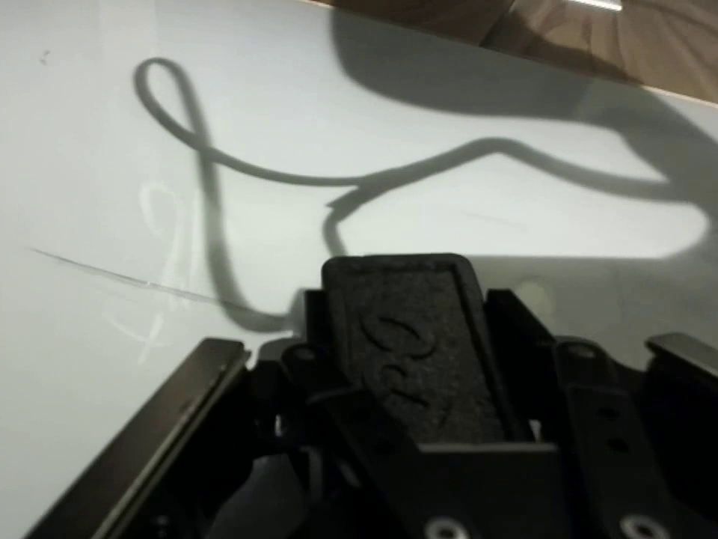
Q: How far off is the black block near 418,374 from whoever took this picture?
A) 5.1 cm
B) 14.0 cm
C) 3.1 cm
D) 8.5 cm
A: B)
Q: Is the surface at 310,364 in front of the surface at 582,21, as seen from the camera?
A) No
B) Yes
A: B)
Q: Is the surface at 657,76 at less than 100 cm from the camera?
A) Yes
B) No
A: A)
